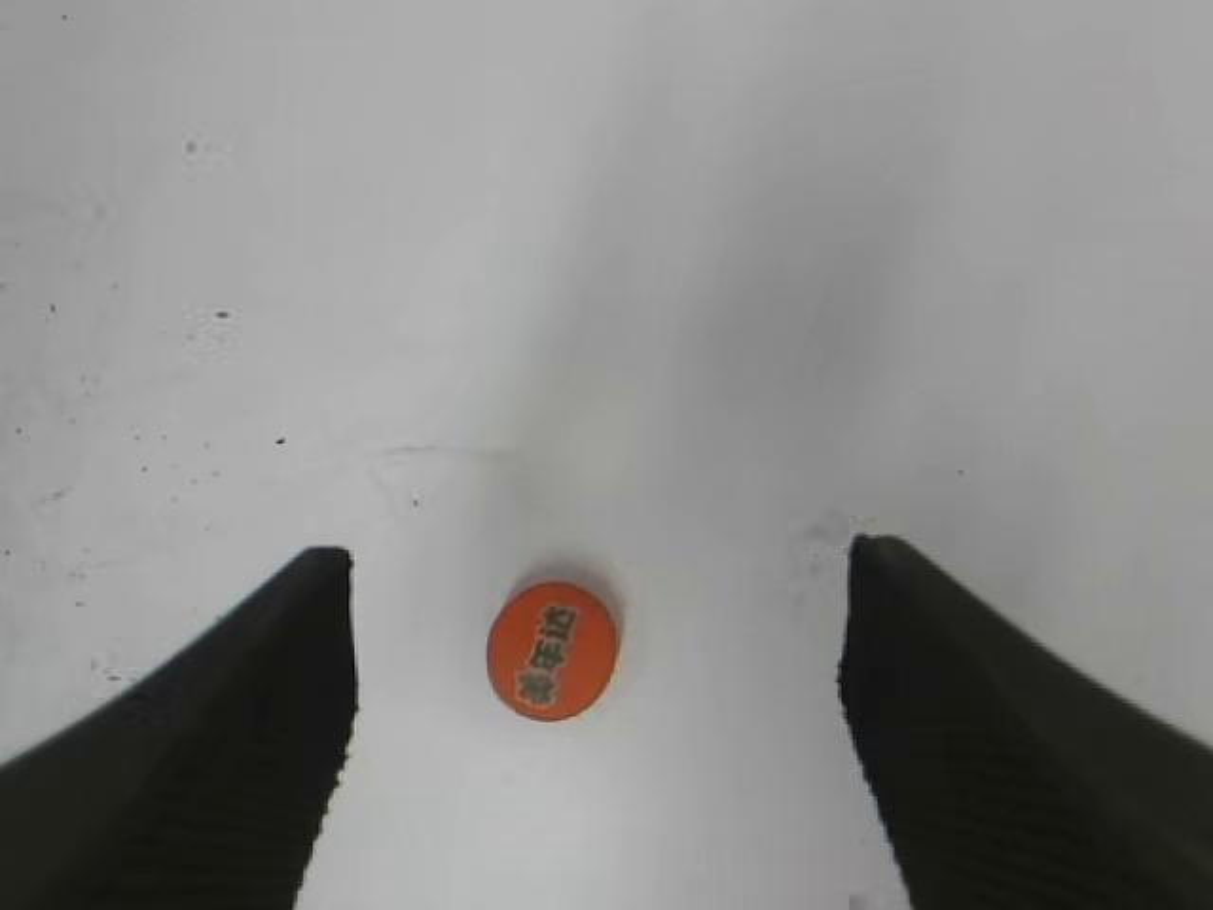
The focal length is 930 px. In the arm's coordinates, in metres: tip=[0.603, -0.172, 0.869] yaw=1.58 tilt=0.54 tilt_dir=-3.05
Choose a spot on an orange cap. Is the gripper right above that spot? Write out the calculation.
Orange cap: pixel (554, 639)
Going straight down, the gripper lands at: (615, 573)
Gap right in the picture ≈ -0.013 m
Gap up in the picture ≈ -0.013 m
Picture right, in the arm's axes = (cos(yaw), sin(yaw)) = (cos(1.58), sin(1.58)) = (-0.009, 1.000)
Picture up, in the arm's axes = (-sin(yaw), cos(yaw)) = (-1.000, -0.009)
Move = gap right × picture right + gap up × picture up = -0.013 × (-0.009, 1.000) + (-0.013) × (-1.000, -0.009) = (0.013, -0.013) m
New position = tip + move = (0.603, -0.172) + (0.013, -0.013) = (0.616, -0.185) m
Distance to move = √(0.013² + (-0.013)²) = 0.018 m
Lined up (within 0.02 m)? 0.018 < 0.02, so yes
